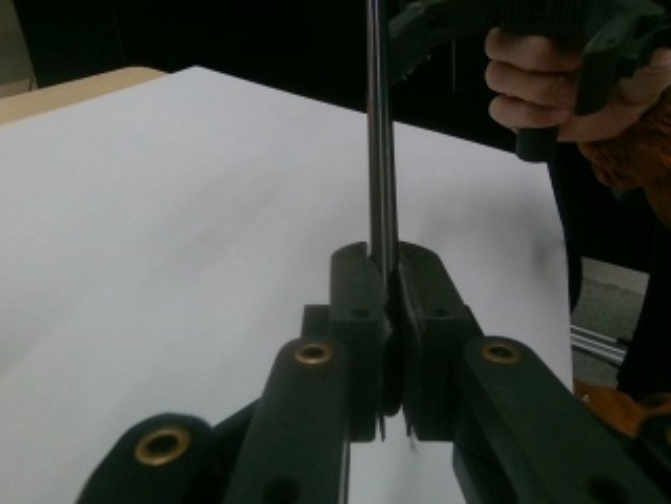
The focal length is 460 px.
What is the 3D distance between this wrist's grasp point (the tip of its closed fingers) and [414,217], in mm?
283

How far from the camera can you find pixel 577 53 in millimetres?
230

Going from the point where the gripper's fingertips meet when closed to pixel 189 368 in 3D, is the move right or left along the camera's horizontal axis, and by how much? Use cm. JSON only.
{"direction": "left", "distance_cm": 8.4}

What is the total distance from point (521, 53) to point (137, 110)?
1.280 feet

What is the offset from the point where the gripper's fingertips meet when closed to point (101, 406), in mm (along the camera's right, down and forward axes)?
(-116, 63, 91)

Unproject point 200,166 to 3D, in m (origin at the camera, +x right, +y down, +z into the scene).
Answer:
(-0.118, -0.075, 0.398)

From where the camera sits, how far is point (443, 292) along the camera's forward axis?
0.281ft

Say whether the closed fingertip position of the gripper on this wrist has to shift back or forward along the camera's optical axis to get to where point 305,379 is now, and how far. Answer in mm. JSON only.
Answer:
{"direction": "back", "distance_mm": 49}

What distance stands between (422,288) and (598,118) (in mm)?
260

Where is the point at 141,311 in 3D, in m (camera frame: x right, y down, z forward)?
(-0.108, 0.033, 0.253)

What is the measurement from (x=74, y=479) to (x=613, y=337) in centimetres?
146.3

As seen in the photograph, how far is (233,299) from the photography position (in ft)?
0.896

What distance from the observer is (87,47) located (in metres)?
1.266

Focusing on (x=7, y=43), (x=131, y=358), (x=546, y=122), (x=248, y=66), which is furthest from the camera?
(x=7, y=43)

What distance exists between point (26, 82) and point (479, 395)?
2.044 meters

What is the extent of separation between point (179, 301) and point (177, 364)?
0.152 ft

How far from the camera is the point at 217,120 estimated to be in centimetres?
48.6

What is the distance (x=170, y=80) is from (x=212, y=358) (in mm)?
445

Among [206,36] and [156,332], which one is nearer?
[156,332]

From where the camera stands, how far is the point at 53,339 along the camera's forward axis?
0.228 m

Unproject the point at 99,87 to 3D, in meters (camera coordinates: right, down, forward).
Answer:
(-0.293, -0.205, 0.561)

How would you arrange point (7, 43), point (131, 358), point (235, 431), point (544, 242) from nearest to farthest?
point (235, 431), point (131, 358), point (544, 242), point (7, 43)

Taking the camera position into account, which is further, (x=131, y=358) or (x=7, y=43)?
(x=7, y=43)

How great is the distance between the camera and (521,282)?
33.5cm

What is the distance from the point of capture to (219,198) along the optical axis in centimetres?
36.1

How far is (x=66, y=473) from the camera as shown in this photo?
7.03 inches
